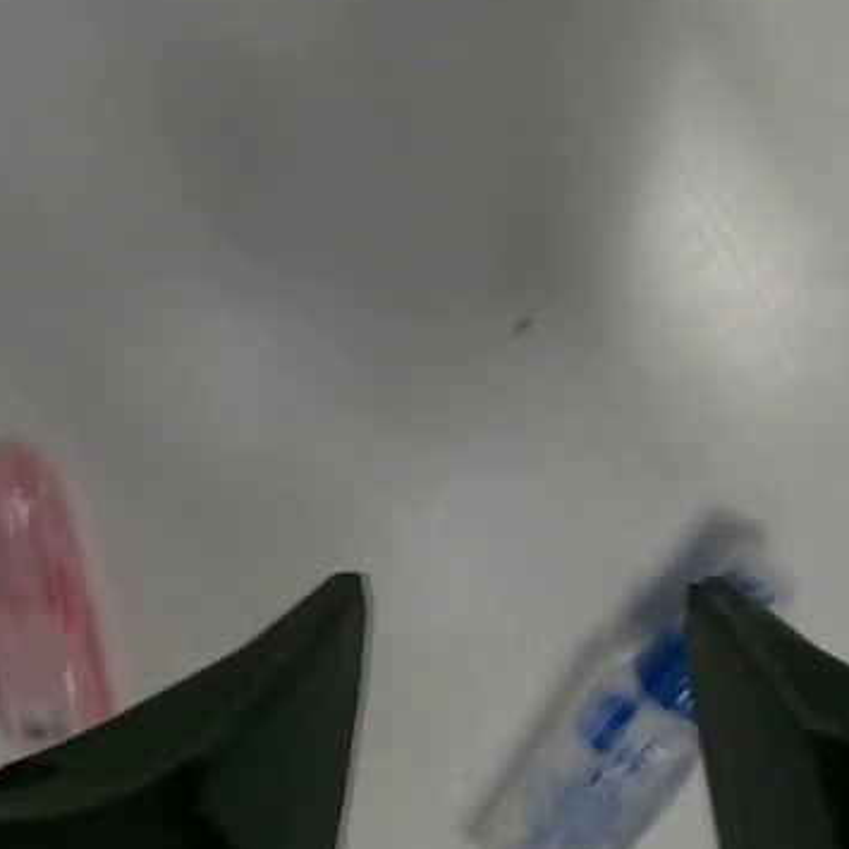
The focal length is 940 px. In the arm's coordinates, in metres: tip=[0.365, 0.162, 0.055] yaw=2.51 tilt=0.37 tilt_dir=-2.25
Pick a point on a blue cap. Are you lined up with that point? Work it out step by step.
Blue cap: at (661, 663)
Spot straight below the gripper: (522, 403)
Error right in the image ≈ 0.032 m
Error up in the image ≈ -0.059 m
Image right, in the arm's axes = (cos(yaw), sin(yaw)) = (cos(2.51), sin(2.51)) = (-0.807, 0.590)
Image up, in the arm's axes = (-sin(yaw), cos(yaw)) = (-0.590, -0.807)
Move = error right × image right + error up × image up = 0.032 × (-0.807, 0.590) + (-0.059) × (-0.590, -0.807) = (0.009, 0.066) m
Goal = tip + move = (0.365, 0.162) + (0.009, 0.066) = (0.374, 0.228) m
Distance to move = √(0.009² + 0.066²) = 0.067 m
Lined up (within 0.02 m)? 0.067 ≥ 0.02, so no
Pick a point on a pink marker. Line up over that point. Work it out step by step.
Pink marker: at (34, 611)
Spot straight below the gripper: (522, 403)
Error right in the image ≈ -0.118 m
Error up in the image ≈ -0.048 m
Image right, in the arm's axes = (cos(yaw), sin(yaw)) = (cos(2.51), sin(2.51)) = (-0.807, 0.590)
Image up, in the arm's axes = (-sin(yaw), cos(yaw)) = (-0.590, -0.807)
Move = error right × image right + error up × image up = -0.118 × (-0.807, 0.590) + (-0.048) × (-0.590, -0.807) = (0.124, -0.031) m
Goal = tip + move = (0.365, 0.162) + (0.124, -0.031) = (0.489, 0.131) m
Distance to move = √(0.124² + (-0.031)²) = 0.128 m
Already lined up (within 0.02 m)? 0.128 ≥ 0.02, so no
